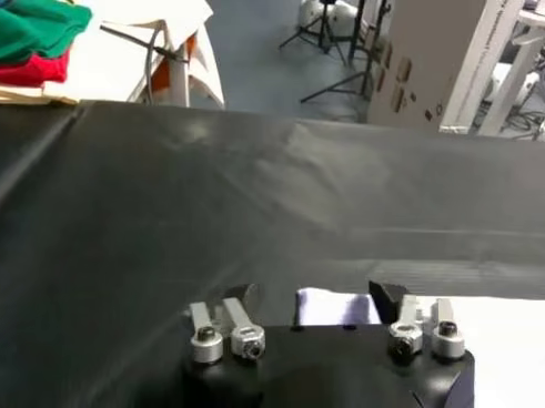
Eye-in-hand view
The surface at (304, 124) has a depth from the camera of 0.390 m.
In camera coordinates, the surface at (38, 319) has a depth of 0.207 m.
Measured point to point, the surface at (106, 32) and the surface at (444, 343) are 0.603 m apart.
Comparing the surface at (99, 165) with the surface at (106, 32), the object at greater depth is the surface at (106, 32).
